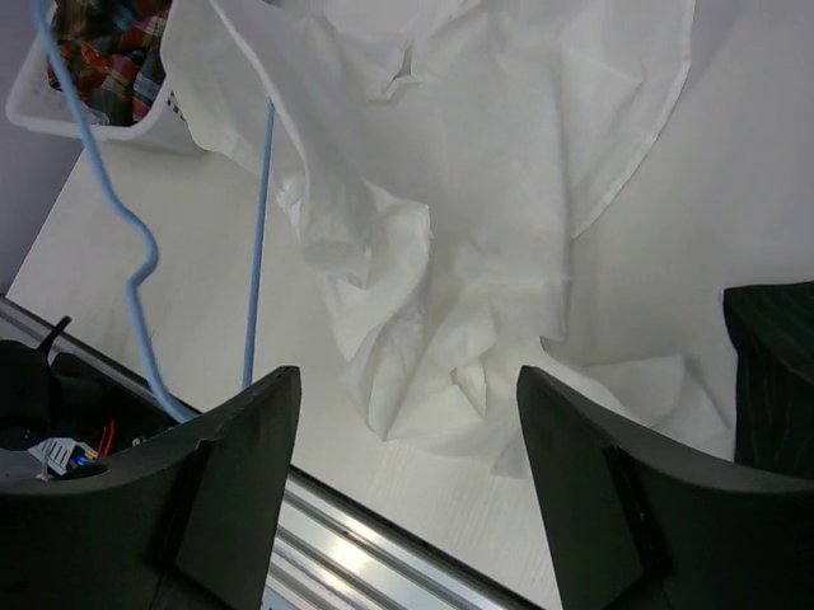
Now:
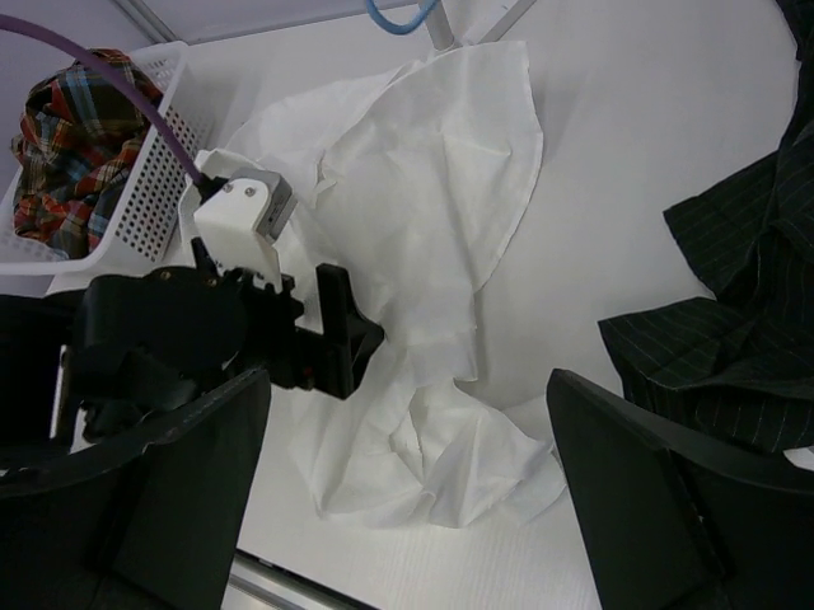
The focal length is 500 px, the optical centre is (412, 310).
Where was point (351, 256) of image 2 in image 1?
[432, 170]
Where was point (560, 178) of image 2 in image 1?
[696, 120]
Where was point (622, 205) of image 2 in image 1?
[768, 165]
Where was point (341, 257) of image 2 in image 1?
[418, 169]
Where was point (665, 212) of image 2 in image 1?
out of view
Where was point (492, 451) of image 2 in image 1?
hidden
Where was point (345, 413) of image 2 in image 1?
[407, 346]
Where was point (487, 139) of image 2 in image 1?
[616, 57]
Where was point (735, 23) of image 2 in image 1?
out of view
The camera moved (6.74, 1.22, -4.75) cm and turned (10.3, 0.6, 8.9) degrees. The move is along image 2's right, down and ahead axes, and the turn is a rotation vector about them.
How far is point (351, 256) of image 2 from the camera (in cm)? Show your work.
Match in image 1: (432, 170)
Lens distortion: small
With the camera's turn undone = (432, 170) rotated by (-10.3, -0.6, -8.9) degrees = (412, 262)
Shift in x = 412 - 351 = 61 px
Pixels from centre = 412 - 412 = 0 px
Depth = (focal length · move right - pixels from centre · move ahead) / shift = (500 · 6.74 - 0 · (-4.75)) / 61 = (3370 - 0) / 61 = 3370 / 61 = 55.2 cm
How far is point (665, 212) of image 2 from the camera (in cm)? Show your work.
Match in image 1: out of view, so can't triangulate
Estimated depth ≈ 43.0 cm
